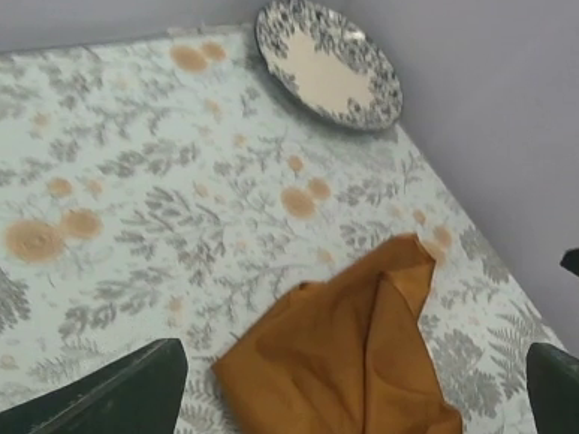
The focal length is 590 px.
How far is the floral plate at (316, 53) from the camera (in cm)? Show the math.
Real size ≈ 21.4 cm
Opposite edges: (266, 5), (391, 123)
Size in pixels = √((391 − 266)² + (123 − 5)²) = 172 px
Distance = focal length × real size ÷ size in pixels = 590 × 21.4 ÷ 172 = 73.4 cm
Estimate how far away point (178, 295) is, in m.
0.503
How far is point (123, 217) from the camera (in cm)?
50.8
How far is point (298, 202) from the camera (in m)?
0.631
